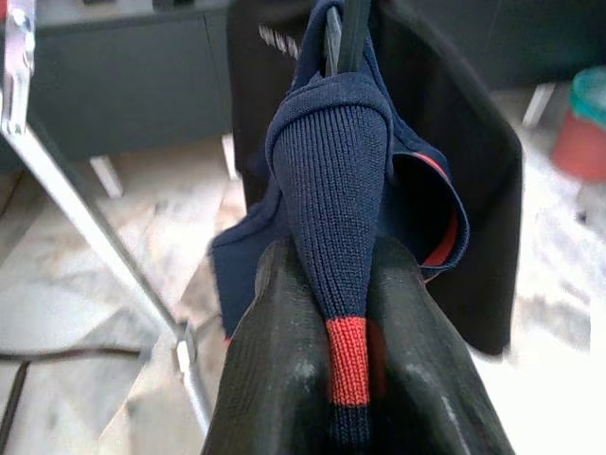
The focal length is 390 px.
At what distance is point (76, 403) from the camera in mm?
798

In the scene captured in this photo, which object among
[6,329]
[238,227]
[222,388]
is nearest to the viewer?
[222,388]

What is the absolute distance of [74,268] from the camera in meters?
1.025

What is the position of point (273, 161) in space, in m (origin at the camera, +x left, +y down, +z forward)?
(0.008, -0.014, 0.085)

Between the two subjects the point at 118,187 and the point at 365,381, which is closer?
the point at 365,381

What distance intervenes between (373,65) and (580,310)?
1022mm

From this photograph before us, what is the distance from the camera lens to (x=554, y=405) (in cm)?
75.3

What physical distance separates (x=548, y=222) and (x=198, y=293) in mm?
961

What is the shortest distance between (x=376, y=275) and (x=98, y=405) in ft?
3.041

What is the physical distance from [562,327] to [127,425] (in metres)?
0.959

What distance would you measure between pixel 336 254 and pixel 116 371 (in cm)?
93.3

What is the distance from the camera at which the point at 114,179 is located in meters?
1.157

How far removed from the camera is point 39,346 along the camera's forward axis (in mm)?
882

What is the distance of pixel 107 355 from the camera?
2.639ft

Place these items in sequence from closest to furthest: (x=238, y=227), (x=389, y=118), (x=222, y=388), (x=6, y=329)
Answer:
(x=222, y=388) < (x=389, y=118) < (x=238, y=227) < (x=6, y=329)

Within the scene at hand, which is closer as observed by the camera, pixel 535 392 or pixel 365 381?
pixel 365 381

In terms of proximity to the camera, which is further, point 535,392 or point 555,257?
point 555,257

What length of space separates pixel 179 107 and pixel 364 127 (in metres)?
0.974

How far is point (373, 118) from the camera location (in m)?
0.076

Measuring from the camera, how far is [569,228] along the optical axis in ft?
3.390

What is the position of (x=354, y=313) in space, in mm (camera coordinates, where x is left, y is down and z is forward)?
(-8, 14, 63)

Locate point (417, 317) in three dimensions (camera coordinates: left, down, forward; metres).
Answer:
(-0.017, 0.014, 0.060)

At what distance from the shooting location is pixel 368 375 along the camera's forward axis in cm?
6.1
